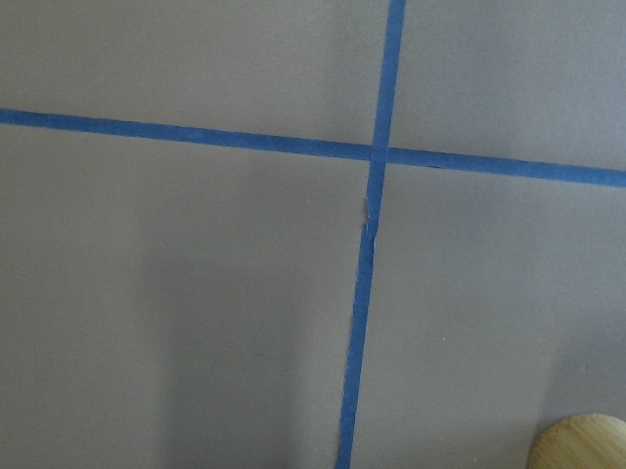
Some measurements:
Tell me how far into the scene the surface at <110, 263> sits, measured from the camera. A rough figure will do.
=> 30 cm
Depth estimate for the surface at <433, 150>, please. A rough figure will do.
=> 29 cm
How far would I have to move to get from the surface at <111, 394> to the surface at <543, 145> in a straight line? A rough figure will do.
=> 33 cm
